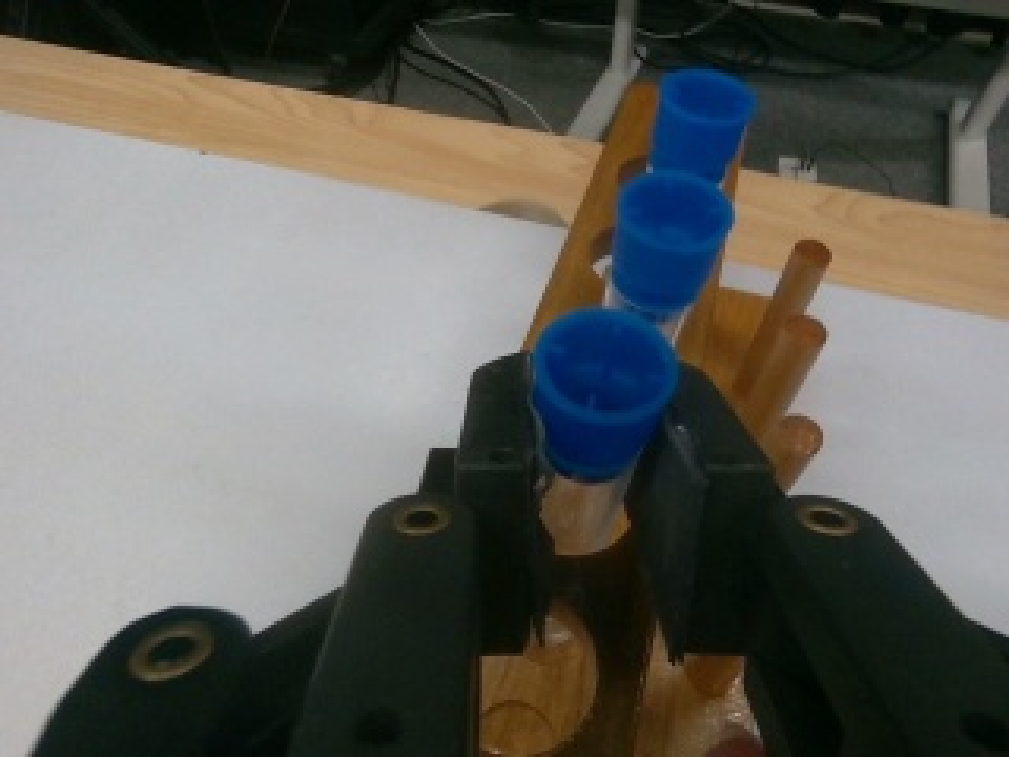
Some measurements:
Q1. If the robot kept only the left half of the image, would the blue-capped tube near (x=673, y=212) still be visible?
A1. No.

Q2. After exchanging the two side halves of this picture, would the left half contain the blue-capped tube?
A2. Yes.

